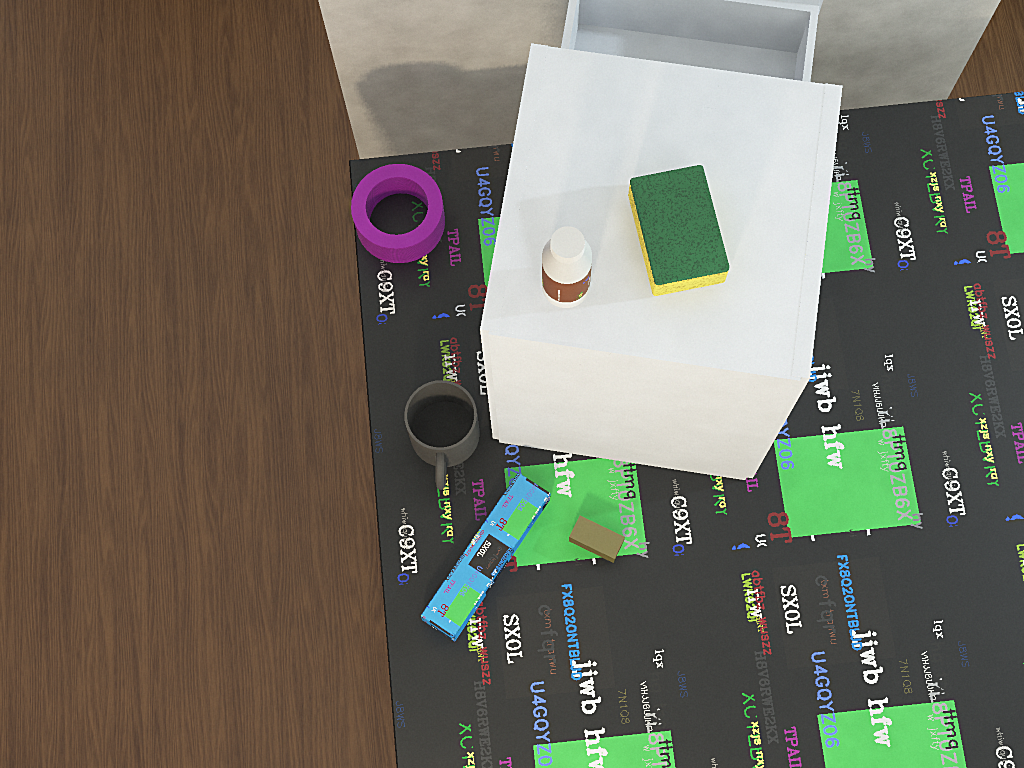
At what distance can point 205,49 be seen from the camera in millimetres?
2883

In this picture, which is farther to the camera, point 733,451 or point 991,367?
point 991,367

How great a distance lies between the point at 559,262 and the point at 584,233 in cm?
11.6

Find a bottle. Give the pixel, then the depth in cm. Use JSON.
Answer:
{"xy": [566, 268], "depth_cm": 134.1}

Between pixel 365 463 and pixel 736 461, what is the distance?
1.066 m

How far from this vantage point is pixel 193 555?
2.598m

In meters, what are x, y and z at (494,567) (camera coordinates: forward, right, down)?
(1.714, -0.020, 0.207)

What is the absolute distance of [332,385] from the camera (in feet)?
8.801

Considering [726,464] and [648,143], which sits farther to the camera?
[726,464]

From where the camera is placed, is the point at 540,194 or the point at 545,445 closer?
the point at 540,194

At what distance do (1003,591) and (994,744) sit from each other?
6.78 inches

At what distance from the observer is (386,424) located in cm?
180.4

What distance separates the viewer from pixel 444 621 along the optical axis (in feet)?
5.570

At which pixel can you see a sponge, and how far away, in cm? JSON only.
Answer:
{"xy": [678, 230], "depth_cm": 140.5}

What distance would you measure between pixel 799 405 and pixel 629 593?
30.4 cm

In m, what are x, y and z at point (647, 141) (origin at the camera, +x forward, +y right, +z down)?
(1.471, 0.131, -0.235)

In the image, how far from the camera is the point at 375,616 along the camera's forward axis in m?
2.562

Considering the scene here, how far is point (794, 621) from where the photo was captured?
1727 millimetres

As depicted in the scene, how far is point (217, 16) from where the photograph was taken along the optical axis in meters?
2.903
